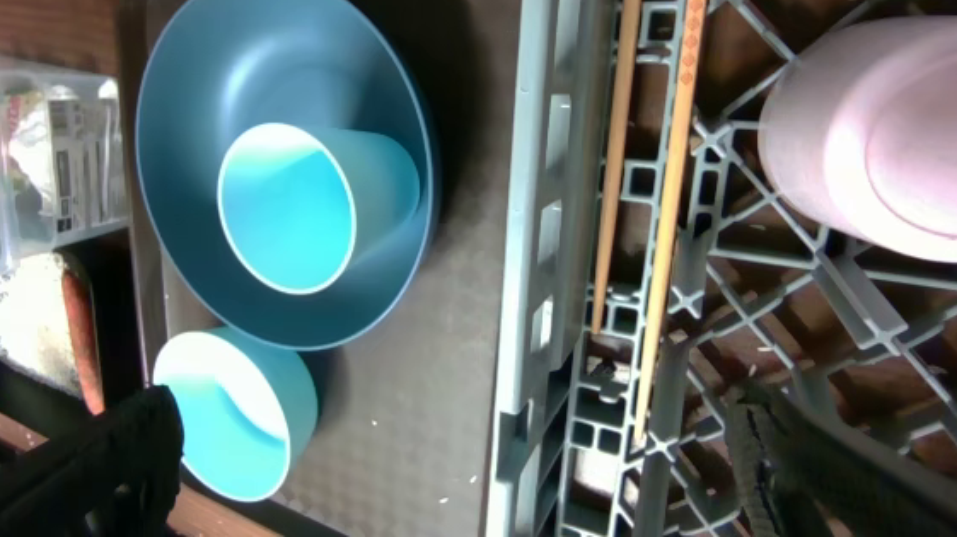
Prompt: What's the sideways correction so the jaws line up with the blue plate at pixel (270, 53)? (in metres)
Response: 0.103 left

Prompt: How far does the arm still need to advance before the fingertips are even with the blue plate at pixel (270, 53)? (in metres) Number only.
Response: 0.267

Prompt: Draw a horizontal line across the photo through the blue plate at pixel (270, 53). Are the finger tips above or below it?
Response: Below.

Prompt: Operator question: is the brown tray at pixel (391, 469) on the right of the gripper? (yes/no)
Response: No.

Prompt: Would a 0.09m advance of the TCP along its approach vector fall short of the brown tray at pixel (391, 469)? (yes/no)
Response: Yes.

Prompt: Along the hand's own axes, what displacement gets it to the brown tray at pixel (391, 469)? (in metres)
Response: 0.035 left / 0.229 down / 0.196 forward

